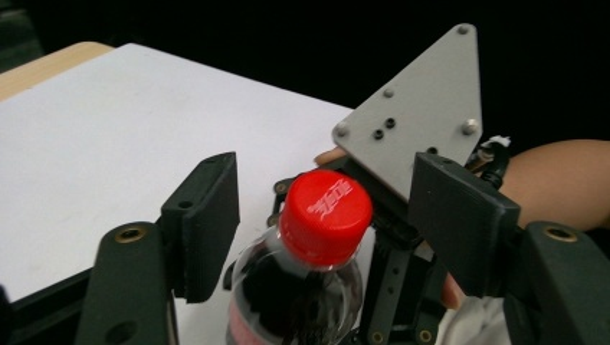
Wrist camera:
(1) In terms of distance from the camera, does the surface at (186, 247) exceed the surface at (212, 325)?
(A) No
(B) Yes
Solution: (A)
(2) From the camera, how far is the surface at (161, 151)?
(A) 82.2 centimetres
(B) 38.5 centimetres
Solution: (B)
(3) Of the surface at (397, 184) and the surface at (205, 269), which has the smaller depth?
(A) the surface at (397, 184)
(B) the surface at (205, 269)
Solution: (B)
